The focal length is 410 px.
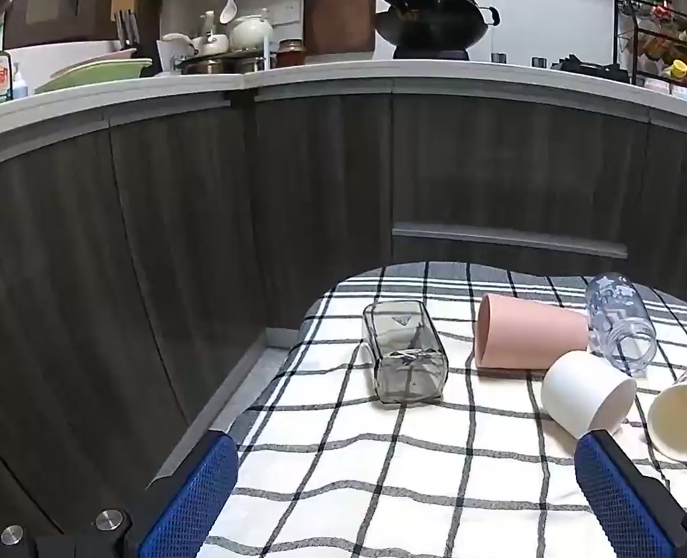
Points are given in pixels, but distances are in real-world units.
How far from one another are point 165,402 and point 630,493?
85.7 cm

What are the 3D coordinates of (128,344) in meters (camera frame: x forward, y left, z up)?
(0.664, 0.396, -0.107)

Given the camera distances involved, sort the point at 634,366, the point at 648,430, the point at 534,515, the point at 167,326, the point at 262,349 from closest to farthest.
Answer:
the point at 534,515 → the point at 648,430 → the point at 634,366 → the point at 167,326 → the point at 262,349

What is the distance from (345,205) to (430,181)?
21.4cm

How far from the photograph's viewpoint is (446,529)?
8.82 inches

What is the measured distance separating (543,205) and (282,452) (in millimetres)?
795

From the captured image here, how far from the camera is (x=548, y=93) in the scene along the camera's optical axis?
724mm

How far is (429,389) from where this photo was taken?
333 millimetres

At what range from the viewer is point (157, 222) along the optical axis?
72.7 cm

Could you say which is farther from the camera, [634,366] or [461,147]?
[461,147]

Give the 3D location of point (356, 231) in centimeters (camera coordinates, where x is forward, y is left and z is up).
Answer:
(100.5, -3.0, 11.8)

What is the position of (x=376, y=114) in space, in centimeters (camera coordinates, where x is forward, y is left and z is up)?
(86.6, -6.3, 37.3)

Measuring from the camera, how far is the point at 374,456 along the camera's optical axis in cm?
29.1

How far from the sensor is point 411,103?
2.730 feet

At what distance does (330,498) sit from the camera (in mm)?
257

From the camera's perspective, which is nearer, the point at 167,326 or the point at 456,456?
the point at 456,456

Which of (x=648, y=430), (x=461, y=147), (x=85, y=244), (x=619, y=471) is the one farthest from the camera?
(x=461, y=147)

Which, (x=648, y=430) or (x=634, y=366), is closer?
(x=648, y=430)

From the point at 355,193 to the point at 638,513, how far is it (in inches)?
37.11

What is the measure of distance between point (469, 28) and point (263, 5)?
844 mm

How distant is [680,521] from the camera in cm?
4.9

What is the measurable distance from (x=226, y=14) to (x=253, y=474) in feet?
5.03

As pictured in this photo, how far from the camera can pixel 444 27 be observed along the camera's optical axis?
895 mm
